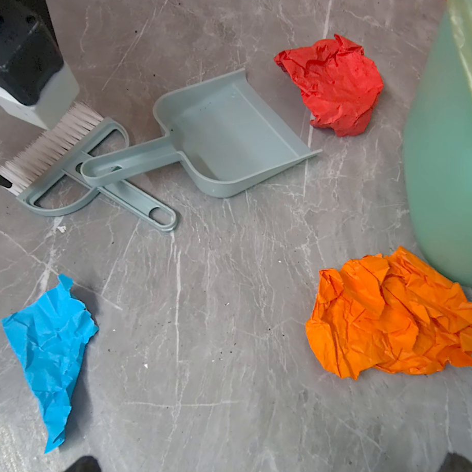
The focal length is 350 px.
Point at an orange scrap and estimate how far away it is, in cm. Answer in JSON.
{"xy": [396, 320], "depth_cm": 24.0}
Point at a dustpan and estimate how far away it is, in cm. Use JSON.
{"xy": [228, 138], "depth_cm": 33.1}
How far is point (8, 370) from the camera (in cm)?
24.3
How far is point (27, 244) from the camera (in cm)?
28.4
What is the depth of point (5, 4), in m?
0.155
